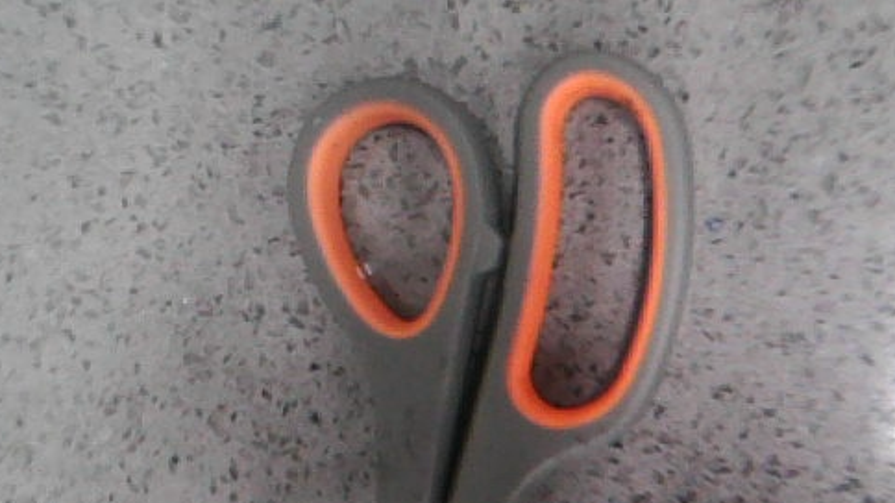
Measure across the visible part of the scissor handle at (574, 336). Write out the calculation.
True span ≈ 3.3 cm
Endpoints: (495, 321), (666, 354)
Span in pixels = sqrt((666 - 495)^2 + (354 - 321)^2) = 174 px
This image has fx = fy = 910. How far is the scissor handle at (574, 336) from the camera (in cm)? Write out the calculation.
Distance = focal length * true span / span in pixels = 910 * 3.3 / 174 = 17.3 cm
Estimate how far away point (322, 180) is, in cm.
17.7
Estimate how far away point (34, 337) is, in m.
0.198
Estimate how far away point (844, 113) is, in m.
0.169
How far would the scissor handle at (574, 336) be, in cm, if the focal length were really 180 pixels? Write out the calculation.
Distance = focal length * true span / span in pixels = 180 * 3.3 / 174 = 3.4 cm
